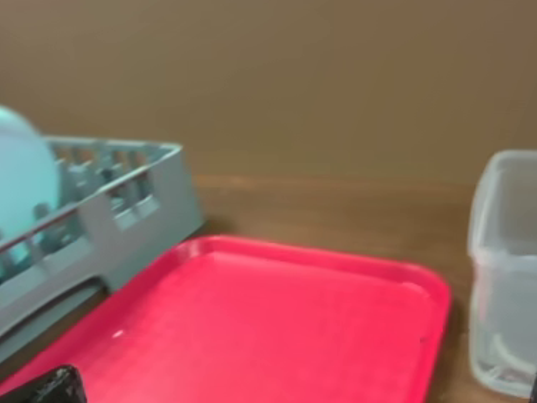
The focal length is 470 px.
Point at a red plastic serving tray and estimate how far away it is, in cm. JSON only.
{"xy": [269, 336], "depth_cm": 38.7}
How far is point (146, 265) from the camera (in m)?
0.51
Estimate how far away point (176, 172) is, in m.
0.55
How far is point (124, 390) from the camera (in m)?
0.35
